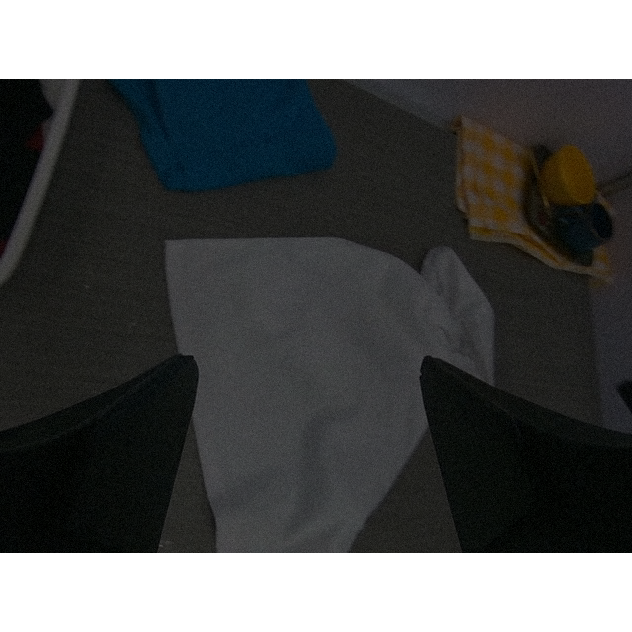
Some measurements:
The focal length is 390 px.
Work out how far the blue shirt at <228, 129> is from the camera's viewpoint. Roughly 17.2 inches from the viewpoint.
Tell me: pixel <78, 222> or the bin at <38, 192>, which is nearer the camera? The closer one is the bin at <38, 192>.
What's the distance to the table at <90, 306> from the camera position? I'd say 14.5 inches.
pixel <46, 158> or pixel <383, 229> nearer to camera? Pixel <46, 158>, it seems.
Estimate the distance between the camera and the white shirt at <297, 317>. 18.3 inches or so.
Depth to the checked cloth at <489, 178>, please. 26.1 inches.
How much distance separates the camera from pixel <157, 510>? Close to 4.4 inches.
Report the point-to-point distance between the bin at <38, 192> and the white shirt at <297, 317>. About 10.7 inches, straight-line.
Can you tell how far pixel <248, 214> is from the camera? Around 18.1 inches.
